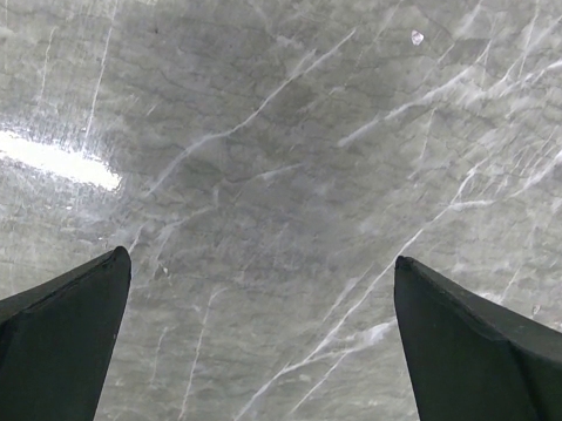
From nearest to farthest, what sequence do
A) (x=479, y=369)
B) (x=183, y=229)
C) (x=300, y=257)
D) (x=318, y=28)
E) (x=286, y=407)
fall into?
(x=479, y=369), (x=318, y=28), (x=183, y=229), (x=300, y=257), (x=286, y=407)

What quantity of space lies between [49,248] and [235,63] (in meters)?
0.131

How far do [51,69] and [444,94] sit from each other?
0.196m

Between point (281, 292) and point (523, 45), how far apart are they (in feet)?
0.631

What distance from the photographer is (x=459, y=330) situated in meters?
0.096

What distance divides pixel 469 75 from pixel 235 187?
140 mm

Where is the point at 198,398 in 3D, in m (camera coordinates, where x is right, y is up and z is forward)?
(-0.052, -0.118, 0.288)

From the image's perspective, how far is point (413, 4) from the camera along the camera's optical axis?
22.6 cm

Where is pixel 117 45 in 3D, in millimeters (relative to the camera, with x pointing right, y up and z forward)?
(-73, 74, 204)

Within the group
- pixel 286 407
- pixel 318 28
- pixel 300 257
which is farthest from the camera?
pixel 286 407

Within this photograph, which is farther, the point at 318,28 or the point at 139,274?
the point at 139,274

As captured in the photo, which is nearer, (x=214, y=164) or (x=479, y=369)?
(x=479, y=369)

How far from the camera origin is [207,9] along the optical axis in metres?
0.207

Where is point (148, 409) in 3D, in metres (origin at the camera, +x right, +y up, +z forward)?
(-0.082, -0.124, 0.283)

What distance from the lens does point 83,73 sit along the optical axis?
0.205 meters

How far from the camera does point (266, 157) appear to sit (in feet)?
0.784

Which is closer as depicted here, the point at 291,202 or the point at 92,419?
the point at 92,419

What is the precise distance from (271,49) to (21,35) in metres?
0.110

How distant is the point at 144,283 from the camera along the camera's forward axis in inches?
9.85

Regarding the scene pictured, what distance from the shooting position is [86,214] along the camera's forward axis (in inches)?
9.02

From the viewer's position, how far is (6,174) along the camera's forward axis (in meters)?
0.214

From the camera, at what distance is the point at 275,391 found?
29.9cm

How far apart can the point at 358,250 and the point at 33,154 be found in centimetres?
18.0
